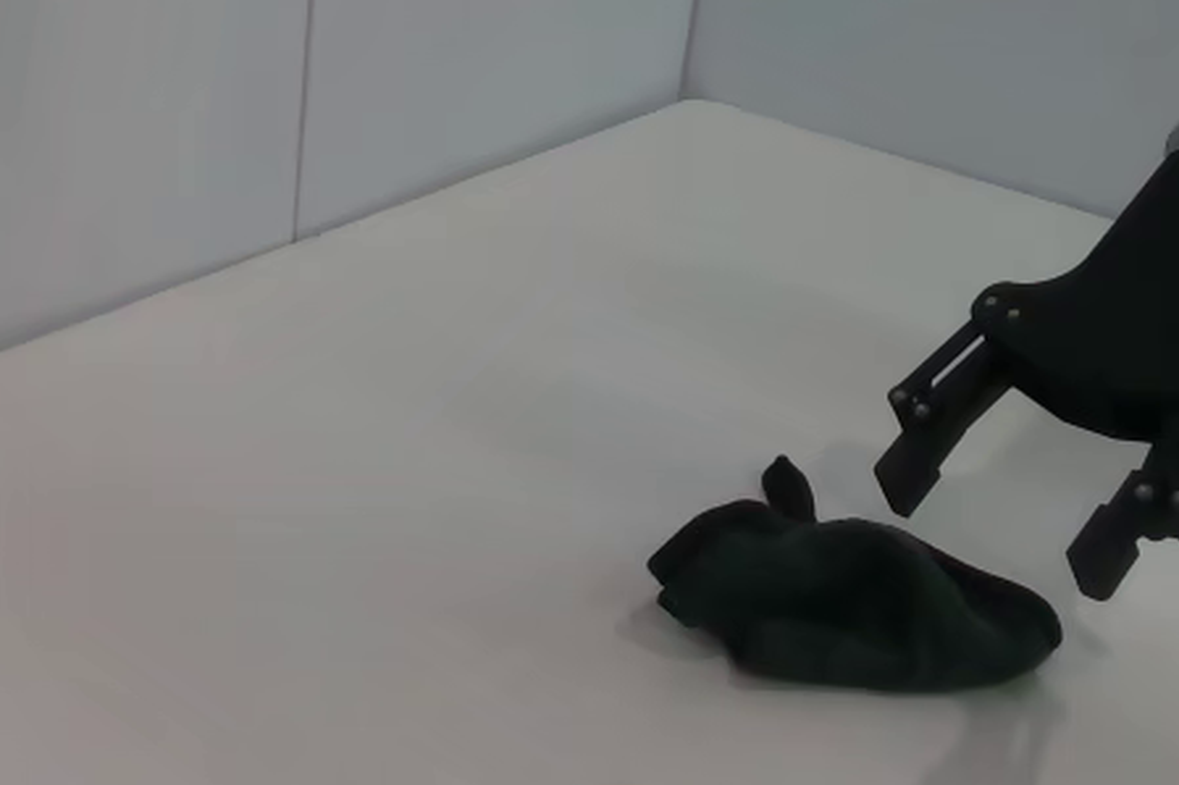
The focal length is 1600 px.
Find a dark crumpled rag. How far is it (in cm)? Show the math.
Pixel: (846, 607)
Endpoints: (689, 523), (989, 686)
Size in the image = sqrt((989 - 689)^2 + (686 - 523)^2) = 341 px
Physical size ≈ 11.0 cm
Depth = focal length * physical size / size in the image = 1600 * 11.0 / 341 = 51.6 cm
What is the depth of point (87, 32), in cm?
59.7
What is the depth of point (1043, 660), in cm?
52.5
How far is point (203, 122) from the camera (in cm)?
66.7
